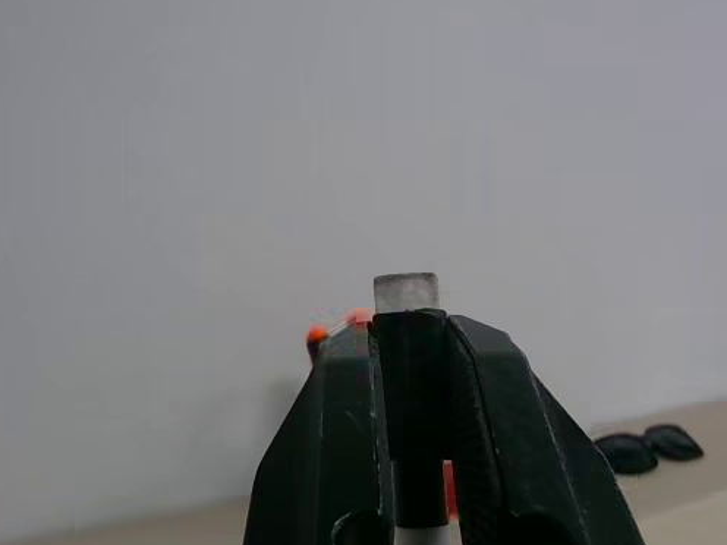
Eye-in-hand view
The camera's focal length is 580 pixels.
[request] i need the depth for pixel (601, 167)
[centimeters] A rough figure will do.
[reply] 78 cm
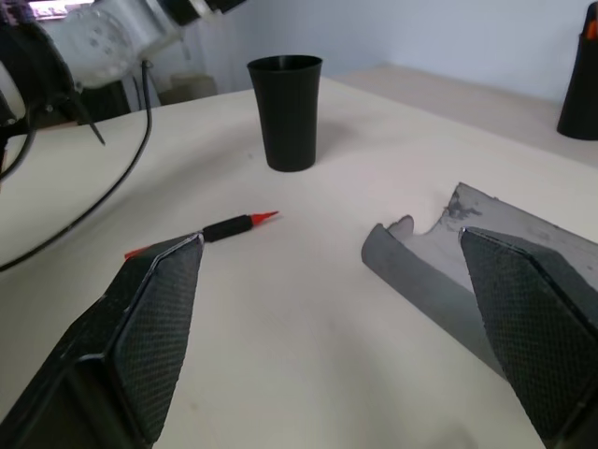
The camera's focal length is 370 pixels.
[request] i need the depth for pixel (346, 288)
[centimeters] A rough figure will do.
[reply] 27 cm
